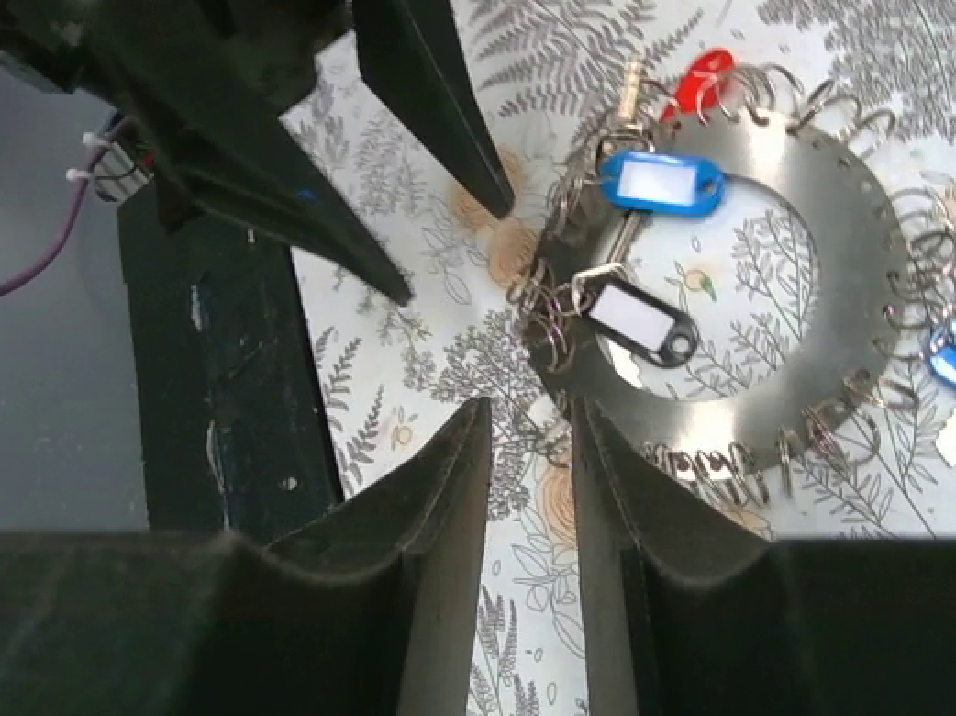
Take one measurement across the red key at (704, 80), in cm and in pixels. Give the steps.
Real span ≈ 3.0 cm
Edge pixels: (687, 112), (722, 50)
Span in pixels = √((722 - 687)² + (112 - 50)²) = 71 px
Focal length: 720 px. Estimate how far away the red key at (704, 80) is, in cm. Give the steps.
Distance from the camera = focal length · real span / span in pixels = 720 · 3.0 / 71 = 30.4 cm
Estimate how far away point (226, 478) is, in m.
0.357
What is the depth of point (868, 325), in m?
0.236
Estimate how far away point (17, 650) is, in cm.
3.1
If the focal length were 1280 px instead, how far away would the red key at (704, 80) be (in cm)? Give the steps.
Distance from the camera = focal length · real span / span in pixels = 1280 · 3.0 / 71 = 54.1 cm
